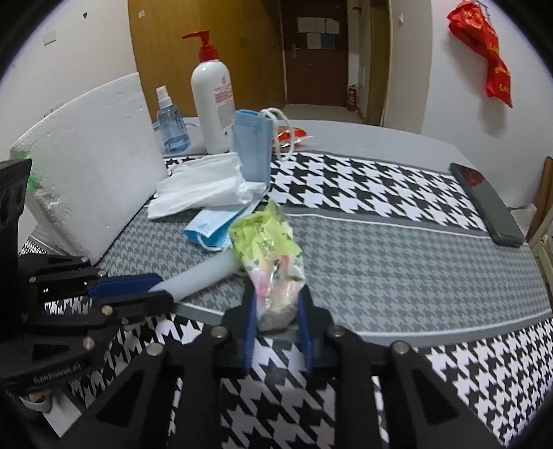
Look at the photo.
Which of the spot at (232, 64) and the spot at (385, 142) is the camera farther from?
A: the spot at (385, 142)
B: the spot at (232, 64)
B
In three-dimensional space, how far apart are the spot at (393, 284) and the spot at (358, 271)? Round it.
1 inch
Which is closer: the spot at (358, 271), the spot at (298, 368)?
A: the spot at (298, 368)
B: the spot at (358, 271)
A
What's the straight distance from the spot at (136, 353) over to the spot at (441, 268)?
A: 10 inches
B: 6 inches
A
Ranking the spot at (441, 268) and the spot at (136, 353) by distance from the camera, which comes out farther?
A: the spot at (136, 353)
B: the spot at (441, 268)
B
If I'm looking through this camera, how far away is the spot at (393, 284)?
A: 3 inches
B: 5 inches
B
